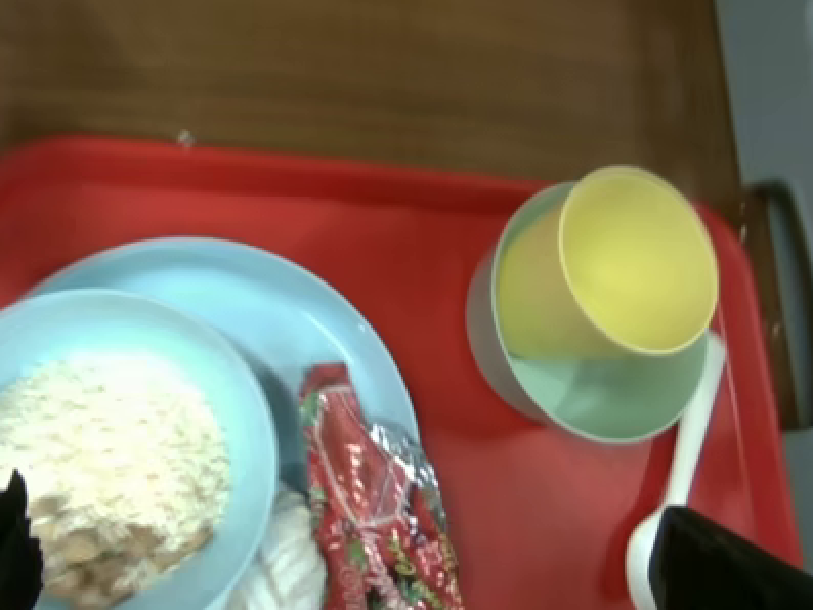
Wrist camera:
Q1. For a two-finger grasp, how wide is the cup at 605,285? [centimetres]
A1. 8.6cm, roughly.

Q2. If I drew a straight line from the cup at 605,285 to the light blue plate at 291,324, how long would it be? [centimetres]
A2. It's about 13.2cm.

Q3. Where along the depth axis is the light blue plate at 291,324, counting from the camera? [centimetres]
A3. I'd say 29.4cm.

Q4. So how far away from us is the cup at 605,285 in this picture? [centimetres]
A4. Roughly 26.6cm from the viewpoint.

